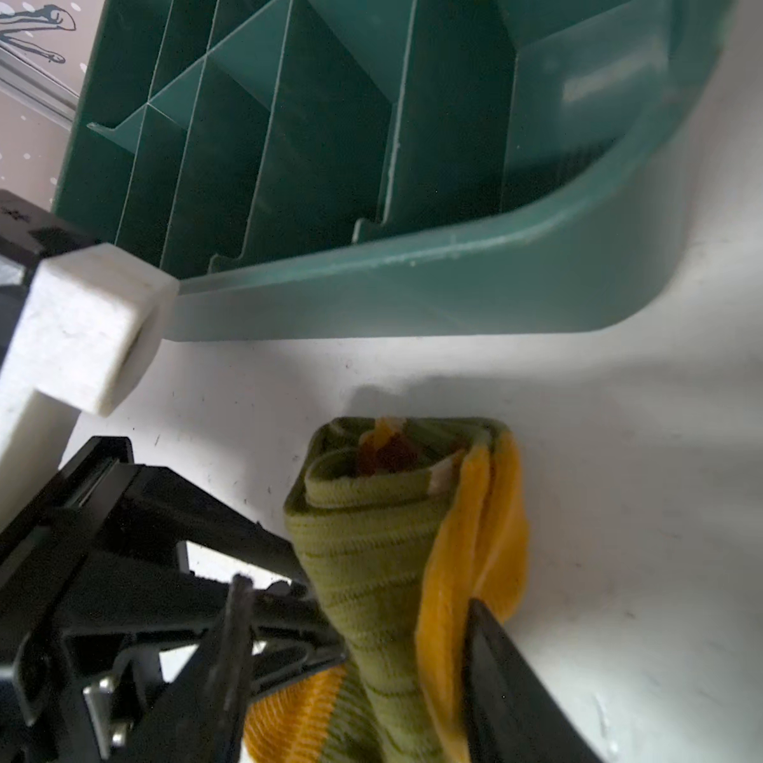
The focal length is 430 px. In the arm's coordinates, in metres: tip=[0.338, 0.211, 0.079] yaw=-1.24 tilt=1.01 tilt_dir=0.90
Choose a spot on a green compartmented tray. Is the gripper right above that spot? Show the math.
Green compartmented tray: at (312, 136)
Spot straight below the gripper: (396, 608)
Offset right in the image: about -0.025 m
Offset up in the image: about 0.150 m
Image right, in the arm's axes = (cos(yaw), sin(yaw)) = (cos(-1.24), sin(-1.24)) = (0.325, -0.946)
Image up, in the arm's axes = (-sin(yaw), cos(yaw)) = (0.946, 0.325)
Move = offset right * image right + offset up * image up = -0.025 * (0.325, -0.946) + 0.150 * (0.946, 0.325) = (0.134, 0.072) m
Target = tip + move = (0.338, 0.211) + (0.134, 0.072) = (0.472, 0.283) m
Distance to move = sqrt(0.134^2 + 0.072^2) = 0.152 m
Lined up (within 0.02 m)? 0.152 >= 0.02, so no
